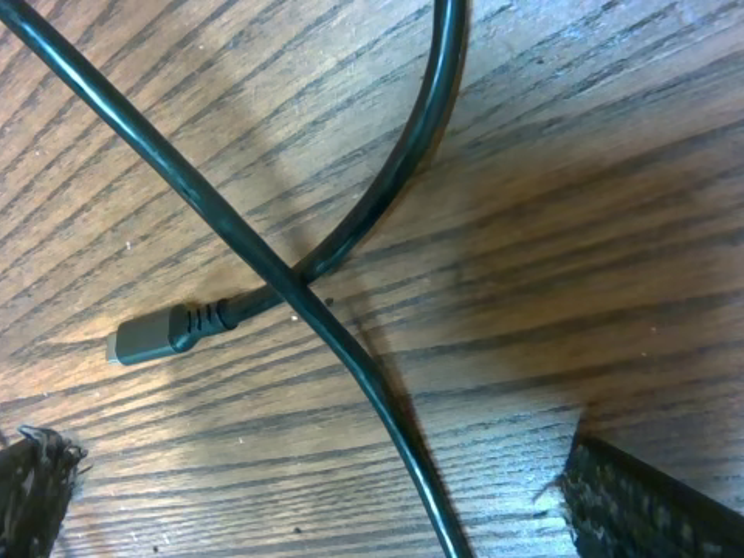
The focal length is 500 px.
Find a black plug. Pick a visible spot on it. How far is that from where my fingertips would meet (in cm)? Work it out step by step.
Where the fingertips would meet: at (326, 461), depth ≈ 9.5 cm
Black plug: at (161, 334), depth ≈ 11.5 cm
Ahead = object depth - fingertip depth = 11.5 - 9.5 = 2.0 cm
Right of the fingertips ≈ -3.8 cm
Down from the fingertips ≈ -2.2 cm
Total distance = sqrt(ahead^2 + right^2 + down^2) = sqrt(2.0^2 + (-3.8)^2 + (-2.2)^2) = 4.8 cm
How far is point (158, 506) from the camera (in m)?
0.145
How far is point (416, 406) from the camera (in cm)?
10.7
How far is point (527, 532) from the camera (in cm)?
10.4
